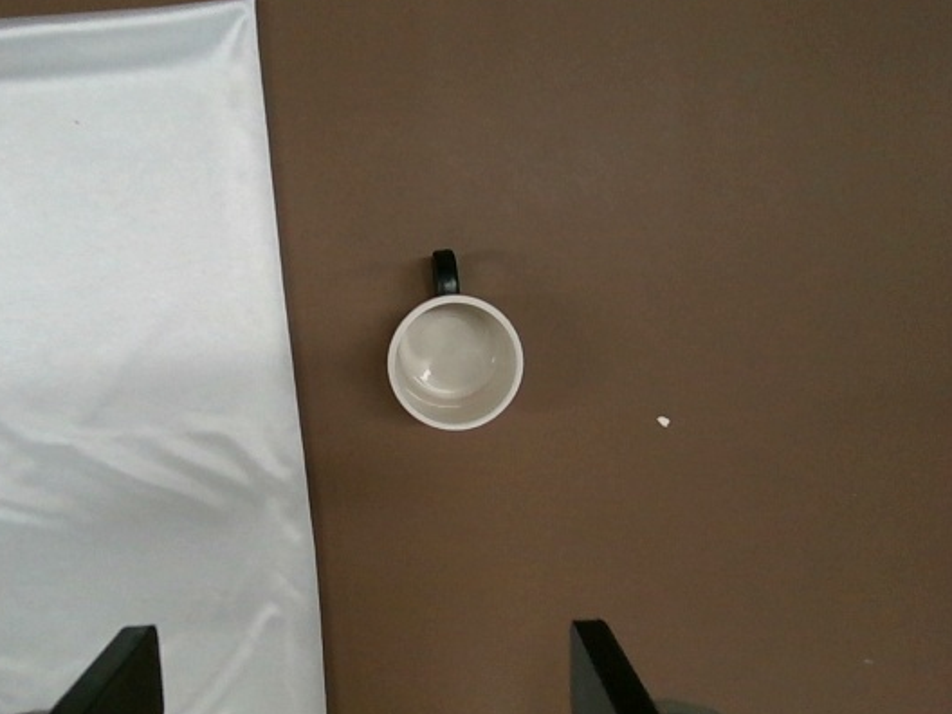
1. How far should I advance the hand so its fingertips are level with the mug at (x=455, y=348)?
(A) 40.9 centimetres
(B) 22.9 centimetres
A
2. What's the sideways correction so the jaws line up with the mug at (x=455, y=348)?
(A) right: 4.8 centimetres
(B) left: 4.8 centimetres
A
